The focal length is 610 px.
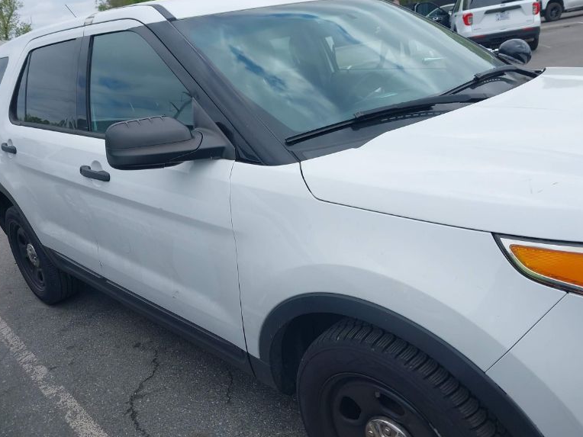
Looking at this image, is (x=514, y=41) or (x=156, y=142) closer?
(x=156, y=142)

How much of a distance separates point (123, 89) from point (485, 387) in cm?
209

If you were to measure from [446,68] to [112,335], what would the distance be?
254 cm

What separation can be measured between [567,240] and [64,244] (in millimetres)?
2856

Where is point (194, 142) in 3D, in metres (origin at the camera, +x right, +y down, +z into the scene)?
(-0.35, -0.27, 2.19)

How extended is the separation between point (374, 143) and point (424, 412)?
87 cm

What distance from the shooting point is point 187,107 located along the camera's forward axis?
2.47 meters

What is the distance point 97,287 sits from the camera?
343cm

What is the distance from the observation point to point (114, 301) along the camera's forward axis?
434 centimetres

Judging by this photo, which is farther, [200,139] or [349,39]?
[349,39]

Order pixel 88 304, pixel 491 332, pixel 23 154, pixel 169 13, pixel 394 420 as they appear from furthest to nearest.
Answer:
pixel 88 304
pixel 23 154
pixel 169 13
pixel 394 420
pixel 491 332

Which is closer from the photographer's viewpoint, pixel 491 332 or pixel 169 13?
pixel 491 332

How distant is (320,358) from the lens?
6.60ft

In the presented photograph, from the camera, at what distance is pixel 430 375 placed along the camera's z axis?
1724mm

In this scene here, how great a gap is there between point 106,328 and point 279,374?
6.58 feet

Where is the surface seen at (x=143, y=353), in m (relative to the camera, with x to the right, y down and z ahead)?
(-0.86, 0.79, 3.57)

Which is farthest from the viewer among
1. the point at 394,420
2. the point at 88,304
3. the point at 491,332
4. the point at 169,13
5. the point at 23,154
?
the point at 88,304

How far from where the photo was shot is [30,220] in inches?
154

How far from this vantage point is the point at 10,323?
13.9ft

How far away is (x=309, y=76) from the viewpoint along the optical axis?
2.50 metres

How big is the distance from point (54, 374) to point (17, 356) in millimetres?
430

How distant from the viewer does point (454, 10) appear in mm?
16039

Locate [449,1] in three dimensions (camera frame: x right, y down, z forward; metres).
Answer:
(9.85, -13.59, 38.42)
